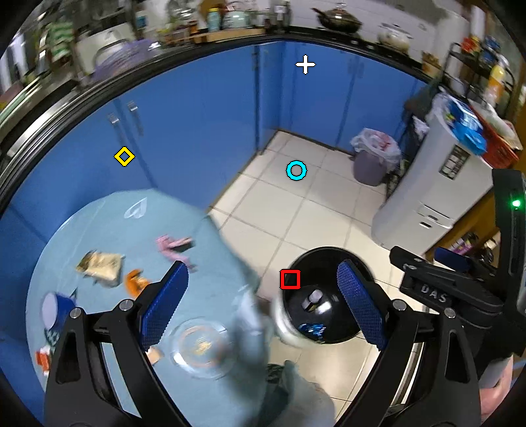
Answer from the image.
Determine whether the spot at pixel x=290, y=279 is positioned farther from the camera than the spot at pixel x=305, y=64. no
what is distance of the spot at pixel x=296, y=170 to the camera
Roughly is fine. approximately 127 cm
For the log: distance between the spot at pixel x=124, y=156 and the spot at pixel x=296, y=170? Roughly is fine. approximately 102 cm
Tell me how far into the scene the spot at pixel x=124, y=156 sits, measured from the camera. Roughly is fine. approximately 47 cm
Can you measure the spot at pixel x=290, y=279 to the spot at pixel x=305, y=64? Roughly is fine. approximately 123 cm
